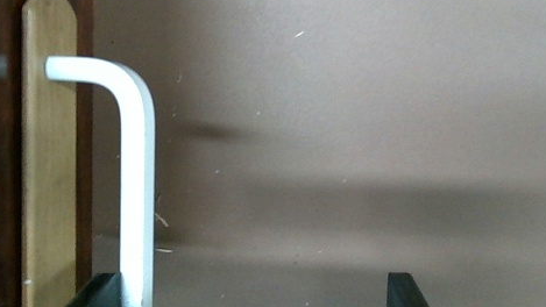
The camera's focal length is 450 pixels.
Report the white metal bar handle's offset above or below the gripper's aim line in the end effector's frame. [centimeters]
Up 7.3 centimetres.
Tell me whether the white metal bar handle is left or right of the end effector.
Left.
